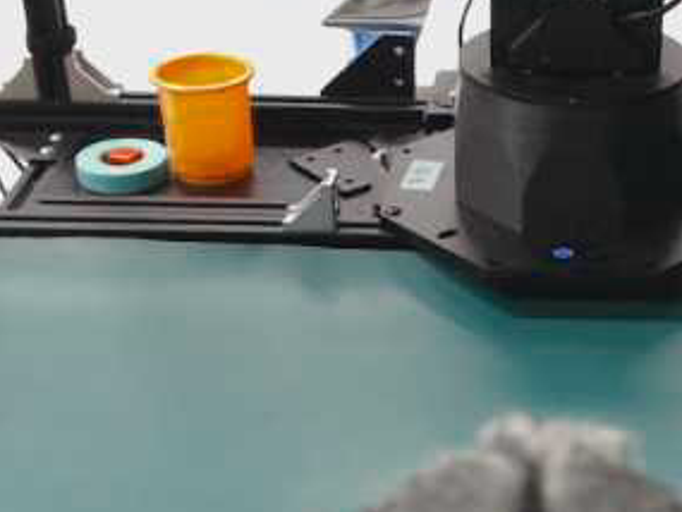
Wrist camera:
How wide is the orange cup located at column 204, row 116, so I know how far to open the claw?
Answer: About 51 mm.
